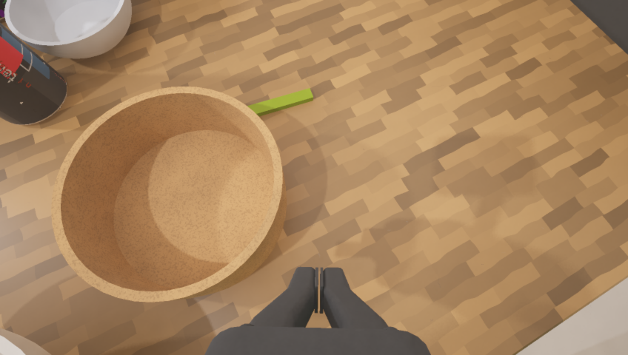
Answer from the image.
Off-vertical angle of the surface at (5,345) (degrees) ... 90
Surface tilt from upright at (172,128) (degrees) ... 2
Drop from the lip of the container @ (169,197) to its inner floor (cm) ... 4.7
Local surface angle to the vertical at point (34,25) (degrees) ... 30
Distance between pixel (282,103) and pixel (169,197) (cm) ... 11.1
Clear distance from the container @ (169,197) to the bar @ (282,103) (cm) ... 1.2
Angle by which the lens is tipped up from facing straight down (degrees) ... 20
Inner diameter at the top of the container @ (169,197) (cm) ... 11.6
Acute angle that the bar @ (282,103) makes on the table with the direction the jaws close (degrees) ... 21
